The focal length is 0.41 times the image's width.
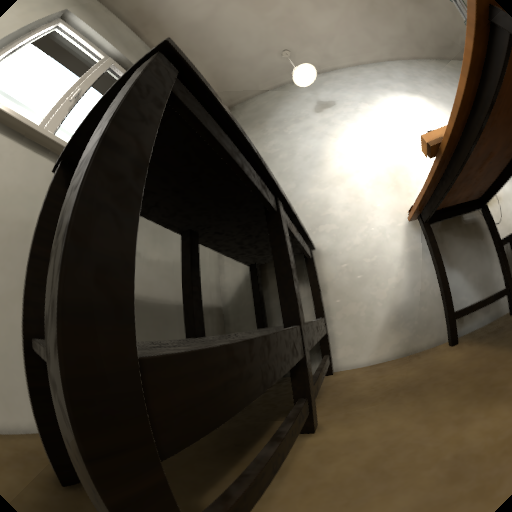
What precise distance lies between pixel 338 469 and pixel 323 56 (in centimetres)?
275.7

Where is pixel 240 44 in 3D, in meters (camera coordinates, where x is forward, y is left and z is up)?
(1.248, 0.144, 1.960)

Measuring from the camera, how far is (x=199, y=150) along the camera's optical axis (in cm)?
42.6

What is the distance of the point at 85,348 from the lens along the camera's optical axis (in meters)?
0.079

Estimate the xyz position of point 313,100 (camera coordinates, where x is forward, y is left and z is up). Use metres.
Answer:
(1.526, -0.530, 1.432)

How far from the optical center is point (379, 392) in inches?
21.99

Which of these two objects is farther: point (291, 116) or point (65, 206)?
point (291, 116)

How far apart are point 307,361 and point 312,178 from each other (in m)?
1.197

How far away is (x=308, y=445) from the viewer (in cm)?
36.2

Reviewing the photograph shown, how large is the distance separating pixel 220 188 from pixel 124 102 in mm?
444

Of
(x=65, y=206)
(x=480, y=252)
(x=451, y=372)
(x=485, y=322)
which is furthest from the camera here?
(x=480, y=252)

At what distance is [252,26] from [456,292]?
2538 mm

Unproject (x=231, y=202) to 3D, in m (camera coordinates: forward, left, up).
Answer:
(0.651, 0.078, 0.169)

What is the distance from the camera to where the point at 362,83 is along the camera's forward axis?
1.356 metres

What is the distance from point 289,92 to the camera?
167.9 centimetres

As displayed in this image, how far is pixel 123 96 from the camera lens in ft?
0.445

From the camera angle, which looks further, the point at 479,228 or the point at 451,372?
the point at 479,228

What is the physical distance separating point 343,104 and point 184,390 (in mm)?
2055

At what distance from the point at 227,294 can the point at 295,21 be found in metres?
2.460

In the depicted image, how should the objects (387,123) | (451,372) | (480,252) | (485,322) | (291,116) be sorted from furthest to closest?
(291,116), (387,123), (480,252), (485,322), (451,372)

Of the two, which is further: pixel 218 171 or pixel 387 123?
pixel 387 123

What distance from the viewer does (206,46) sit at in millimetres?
1215

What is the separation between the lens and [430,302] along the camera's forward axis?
857 millimetres
